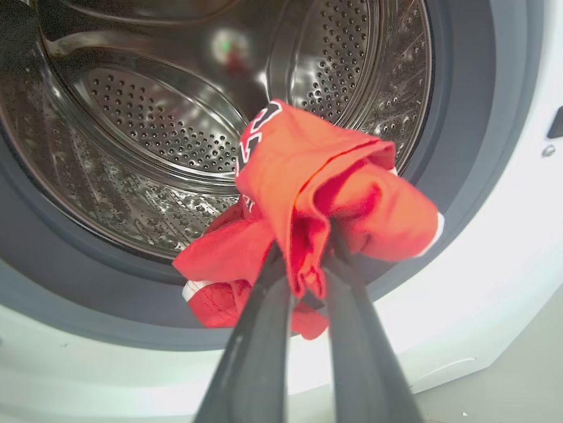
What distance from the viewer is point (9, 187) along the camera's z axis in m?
0.173

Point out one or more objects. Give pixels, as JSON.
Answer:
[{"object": "perforated drum", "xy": [135, 124]}, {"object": "red clothes", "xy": [304, 176]}]

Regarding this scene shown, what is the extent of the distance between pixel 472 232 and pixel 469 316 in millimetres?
144

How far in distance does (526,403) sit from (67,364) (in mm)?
640

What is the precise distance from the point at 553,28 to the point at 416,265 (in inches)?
7.32

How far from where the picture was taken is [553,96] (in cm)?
15.0

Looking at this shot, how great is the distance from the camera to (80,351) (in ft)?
0.816

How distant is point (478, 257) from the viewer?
24.3 centimetres

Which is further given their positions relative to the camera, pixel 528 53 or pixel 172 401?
pixel 172 401

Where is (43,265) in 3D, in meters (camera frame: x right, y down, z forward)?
(-0.145, 0.033, 0.189)

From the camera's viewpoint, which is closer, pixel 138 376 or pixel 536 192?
pixel 536 192

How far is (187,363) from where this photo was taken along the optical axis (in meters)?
0.286

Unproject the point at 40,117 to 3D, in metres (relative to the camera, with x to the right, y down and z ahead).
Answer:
(-0.167, -0.065, 0.211)

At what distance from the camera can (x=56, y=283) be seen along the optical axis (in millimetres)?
196

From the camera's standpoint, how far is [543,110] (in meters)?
0.156

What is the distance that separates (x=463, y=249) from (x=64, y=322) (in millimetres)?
319

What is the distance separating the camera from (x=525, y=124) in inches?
6.39

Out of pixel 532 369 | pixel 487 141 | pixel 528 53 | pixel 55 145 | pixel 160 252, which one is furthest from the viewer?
pixel 532 369
